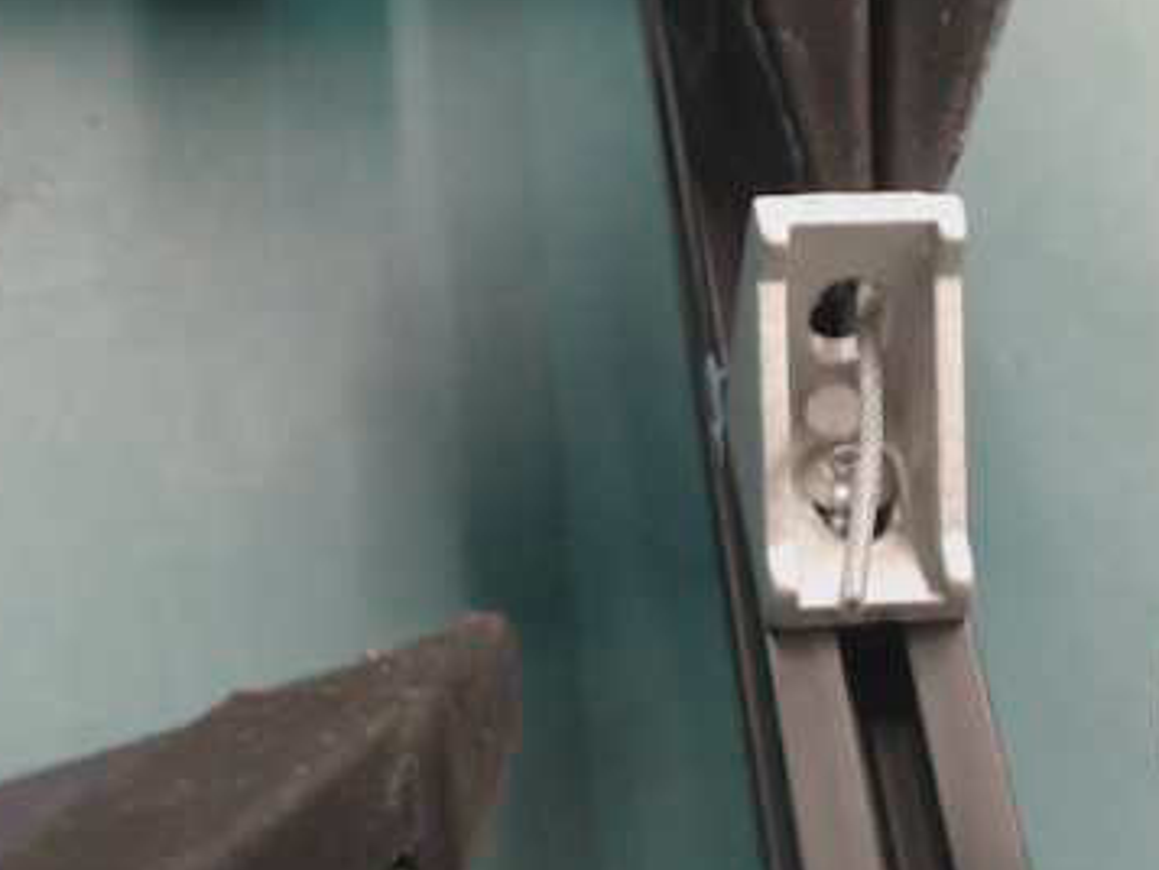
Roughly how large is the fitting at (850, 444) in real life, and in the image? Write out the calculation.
True size ≈ 3.8 cm
Endpoints: (843, 193), (855, 621)
Size in pixels = √((855 − 843)² + (621 − 193)²) = 428 px
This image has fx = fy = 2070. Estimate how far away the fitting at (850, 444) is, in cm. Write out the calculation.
Distance from the camera = focal length × true size ÷ size in pixels = 2070 × 3.8 ÷ 428 = 18.4 cm
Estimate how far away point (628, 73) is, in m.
0.289
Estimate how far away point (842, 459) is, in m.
0.193
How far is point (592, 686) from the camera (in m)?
0.223
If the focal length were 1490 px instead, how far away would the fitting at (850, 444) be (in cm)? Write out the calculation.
Distance from the camera = focal length × true size ÷ size in pixels = 1490 × 3.8 ÷ 428 = 13.2 cm
